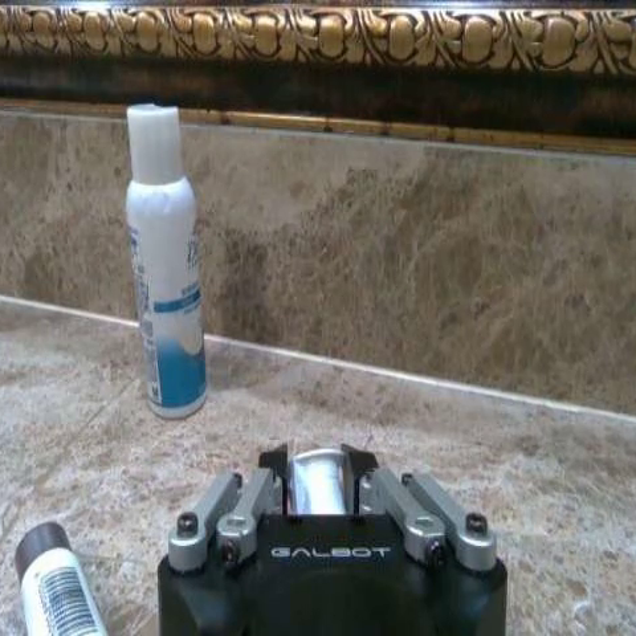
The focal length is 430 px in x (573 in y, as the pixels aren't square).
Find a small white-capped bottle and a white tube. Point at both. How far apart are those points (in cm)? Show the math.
Small white-capped bottle: pixel (166, 264), depth ~ 24.1 cm
White tube: pixel (56, 590), depth ~ 16.6 cm
Gap across the image ~ 10.5 cm
Depth gap = 24.1 - 16.6 = 7.5 cm
Straight-line distance = sqrt(gap across the image**2 + depth gap**2) = sqrt(10.5**2 + 7.5**2) = 12.9 cm
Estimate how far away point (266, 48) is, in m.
0.255
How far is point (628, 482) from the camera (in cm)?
24.2
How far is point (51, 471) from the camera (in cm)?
24.3
